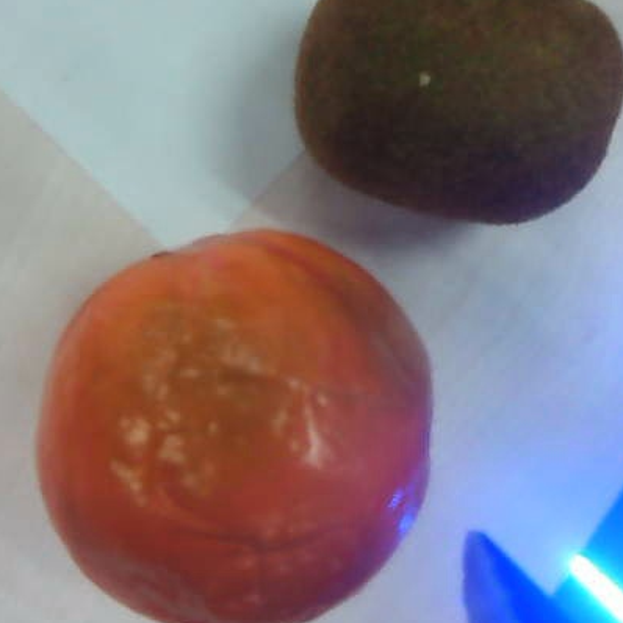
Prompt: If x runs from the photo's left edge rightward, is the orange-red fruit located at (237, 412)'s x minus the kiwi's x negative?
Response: yes

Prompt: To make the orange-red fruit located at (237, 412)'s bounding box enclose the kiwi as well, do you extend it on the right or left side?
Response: right

